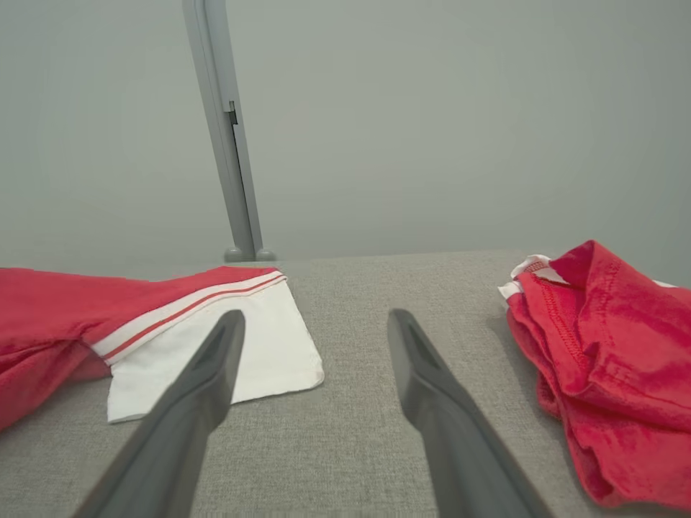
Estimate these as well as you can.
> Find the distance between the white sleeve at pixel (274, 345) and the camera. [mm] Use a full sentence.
Seen from the camera, the white sleeve at pixel (274, 345) lies at a depth of 244 millimeters.
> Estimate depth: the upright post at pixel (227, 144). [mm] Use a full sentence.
From where the picture was taken, the upright post at pixel (227, 144) is about 618 millimeters away.
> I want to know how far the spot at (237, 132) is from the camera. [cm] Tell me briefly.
The depth of the spot at (237, 132) is 59.6 centimeters.
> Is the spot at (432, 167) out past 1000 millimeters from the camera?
no
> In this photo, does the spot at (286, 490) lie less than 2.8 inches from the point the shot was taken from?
no
